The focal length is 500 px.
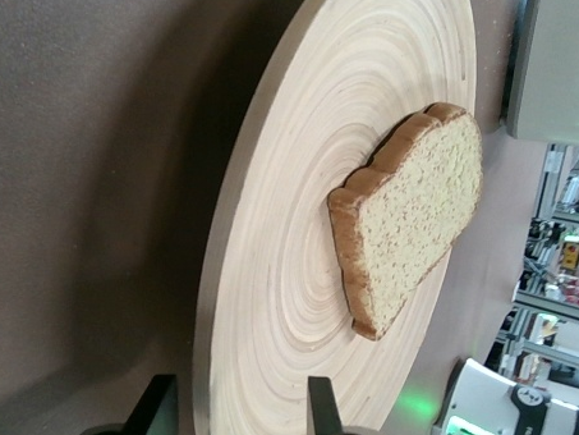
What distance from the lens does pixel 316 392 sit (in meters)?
0.14

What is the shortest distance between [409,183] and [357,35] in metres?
0.10

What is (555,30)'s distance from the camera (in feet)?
1.98

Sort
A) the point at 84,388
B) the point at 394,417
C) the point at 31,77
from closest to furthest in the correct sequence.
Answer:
the point at 31,77 < the point at 84,388 < the point at 394,417

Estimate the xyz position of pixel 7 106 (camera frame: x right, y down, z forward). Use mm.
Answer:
(-74, -29, 128)

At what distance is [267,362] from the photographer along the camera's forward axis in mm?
231

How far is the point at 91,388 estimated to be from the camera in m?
0.17

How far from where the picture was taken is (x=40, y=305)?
0.15 metres

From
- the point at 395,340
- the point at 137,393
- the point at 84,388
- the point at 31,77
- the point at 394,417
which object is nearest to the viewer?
the point at 31,77

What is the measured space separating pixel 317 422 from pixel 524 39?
635 mm

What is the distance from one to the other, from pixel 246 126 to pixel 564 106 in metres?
0.61

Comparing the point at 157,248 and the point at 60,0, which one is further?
the point at 157,248

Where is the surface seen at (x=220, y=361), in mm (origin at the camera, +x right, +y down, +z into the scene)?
(-23, 48, 162)

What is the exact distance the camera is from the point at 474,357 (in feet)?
3.37

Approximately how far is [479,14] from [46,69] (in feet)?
1.50

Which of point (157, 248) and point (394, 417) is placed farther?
point (394, 417)

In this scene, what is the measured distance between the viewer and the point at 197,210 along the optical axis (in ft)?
0.65

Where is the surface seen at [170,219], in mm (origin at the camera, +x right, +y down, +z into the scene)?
(-45, 1, 187)

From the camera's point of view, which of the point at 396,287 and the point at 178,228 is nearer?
the point at 178,228

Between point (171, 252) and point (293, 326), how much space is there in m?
0.09

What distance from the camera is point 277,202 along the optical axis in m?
0.21

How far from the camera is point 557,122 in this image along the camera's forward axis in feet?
2.12
